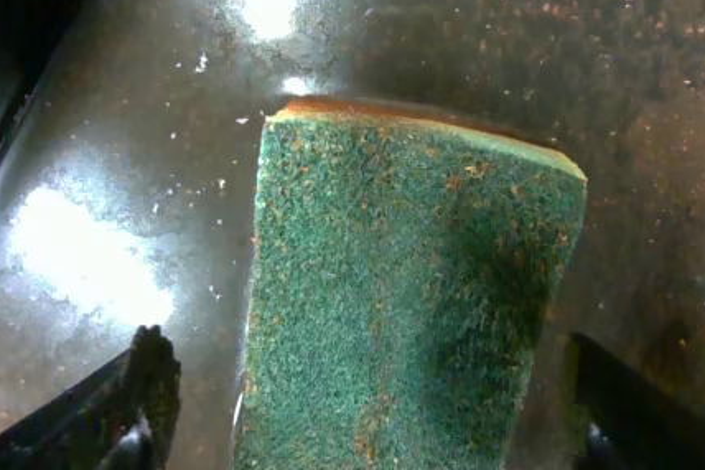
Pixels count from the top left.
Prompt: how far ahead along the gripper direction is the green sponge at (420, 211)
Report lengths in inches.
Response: The green sponge at (420, 211) is 0.5 inches ahead.

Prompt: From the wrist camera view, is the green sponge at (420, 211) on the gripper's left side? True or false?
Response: False

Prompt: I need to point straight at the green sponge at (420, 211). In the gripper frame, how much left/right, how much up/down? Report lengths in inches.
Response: Move 0.4 inches to the right and 0.9 inches up.

